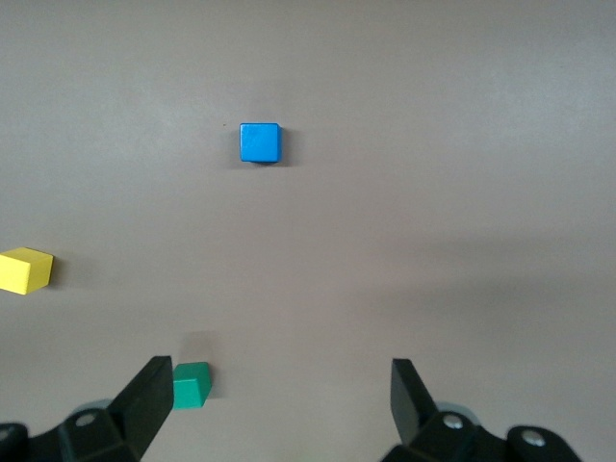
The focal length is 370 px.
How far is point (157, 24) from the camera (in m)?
0.508
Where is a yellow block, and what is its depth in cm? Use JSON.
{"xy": [24, 267], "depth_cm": 51.8}
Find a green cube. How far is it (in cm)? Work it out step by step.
Position in the image: (191, 377)
Edge pixels: (192, 363), (192, 407)
Span in pixels = 407 − 363 = 44 px
True span ≈ 6.5 cm
Depth = focal length × true span ÷ span in pixels = 370 × 6.5 ÷ 44 = 54.7 cm
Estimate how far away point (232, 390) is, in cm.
60.4
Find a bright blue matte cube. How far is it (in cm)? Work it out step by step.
Position in the image: (260, 139)
Edge pixels: (240, 142), (281, 142)
Span in pixels = 281 − 240 = 41 px
True span ≈ 5.4 cm
Depth = focal length × true span ÷ span in pixels = 370 × 5.4 ÷ 41 = 48.7 cm
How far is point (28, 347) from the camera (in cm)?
59.7
